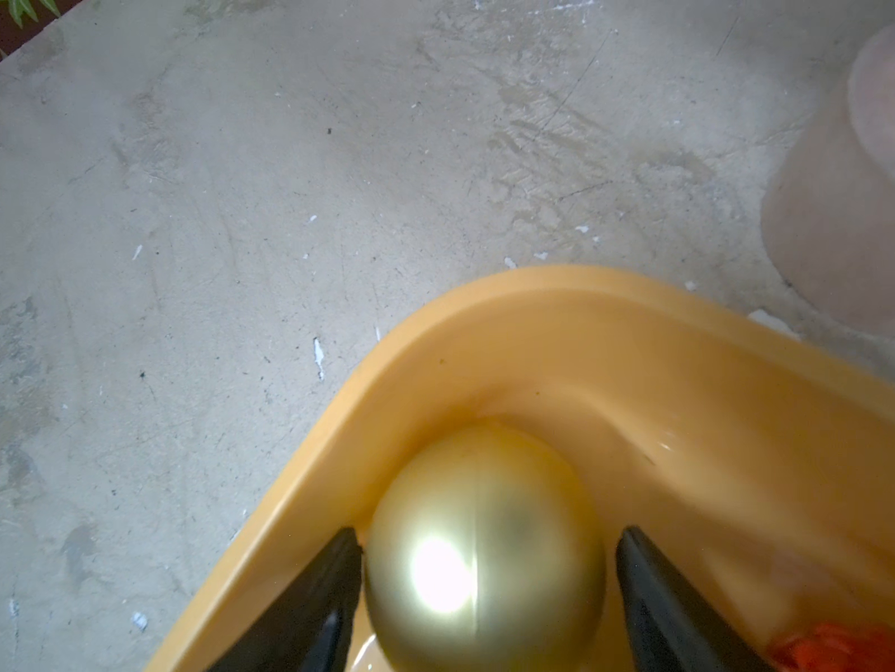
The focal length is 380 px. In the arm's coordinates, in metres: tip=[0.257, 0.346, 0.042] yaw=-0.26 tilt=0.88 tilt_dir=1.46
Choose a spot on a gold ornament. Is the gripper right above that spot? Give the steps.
Gold ornament: at (484, 581)
Where the gripper would land: (488, 549)
Gap right in the image: about 0.003 m
Gap up in the image: about -0.003 m
Image right, in the arm's axes = (cos(yaw), sin(yaw)) = (cos(-0.26), sin(-0.26)) = (0.966, -0.257)
Image up, in the arm's axes = (-sin(yaw), cos(yaw)) = (0.257, 0.966)
Move = gap right * image right + gap up * image up = 0.003 * (0.966, -0.257) + (-0.003) * (0.257, 0.966) = (0.002, -0.004) m
New position = tip + move = (0.257, 0.346) + (0.002, -0.004) = (0.259, 0.342) m
Length of the move = sqrt(0.002^2 + (-0.004)^2) = 0.004 m
Lined up (within 0.02 m)? 0.004 < 0.02, so yes
